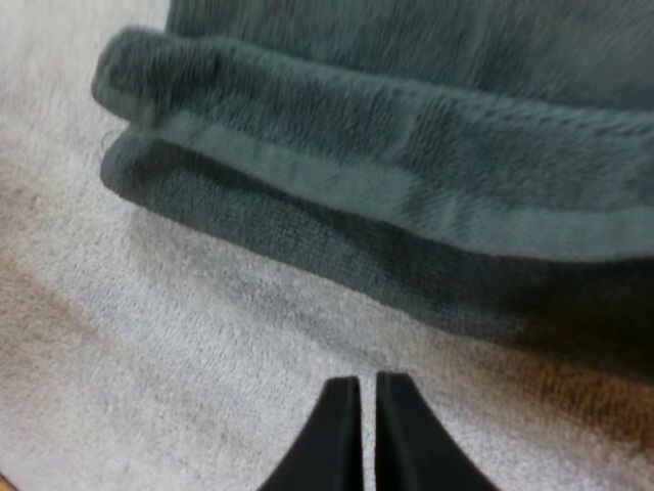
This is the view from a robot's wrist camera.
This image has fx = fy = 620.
Tell me if point (5, 264) is nearer to the camera than 58 centimetres. Write 1 for yes and 0 for no. 1
Estimate how far from the lens point (3, 146) is. Tell me briefly. Relative to the camera, point (3, 146) sits at a depth of 38.6 centimetres.
Give me the range from the camera to point (409, 389). Tell me briefly. The z-distance from the camera to point (409, 389) is 9.9 centimetres.
please estimate depth for point (424, 453)
Tell me briefly. From the lens, point (424, 453) is about 7.9 centimetres away.
Point (1, 452) is how far from the camera? Tell me briefly. Point (1, 452) is at a depth of 37.3 centimetres.
What distance is point (17, 474) from the camera at? Tell me briefly. Point (17, 474) lies at roughly 36.5 centimetres from the camera.
I'd like the distance from the camera to point (9, 457). Tell me briefly. The range from the camera to point (9, 457) is 36.9 centimetres.
What's the straight distance from point (17, 474) over to point (1, 452)? Tell me briefly. A straight line from point (17, 474) to point (1, 452) would be 1.8 centimetres long.
